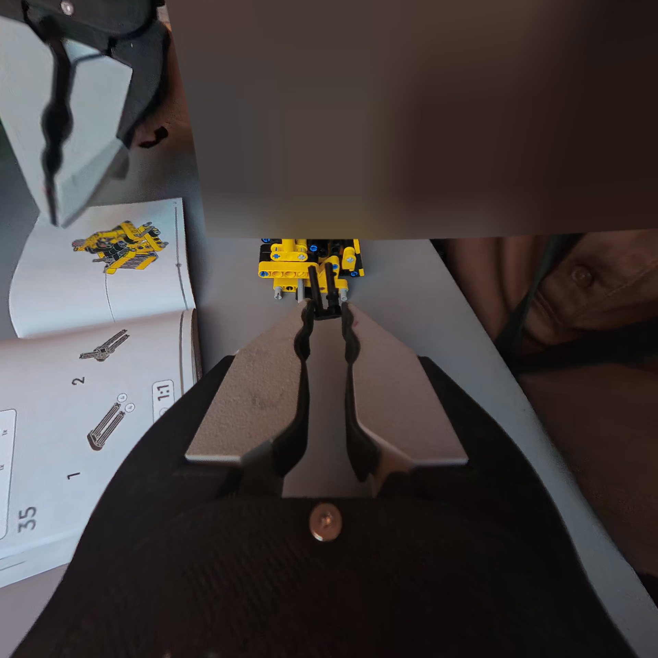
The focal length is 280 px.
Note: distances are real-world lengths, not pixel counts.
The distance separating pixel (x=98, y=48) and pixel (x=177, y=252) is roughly 11.6cm.
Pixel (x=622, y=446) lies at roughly 14.0cm from the camera.
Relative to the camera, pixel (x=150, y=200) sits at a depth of 23.9cm.
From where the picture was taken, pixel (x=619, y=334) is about 15.3cm away.
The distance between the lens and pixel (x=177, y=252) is 20.2cm.
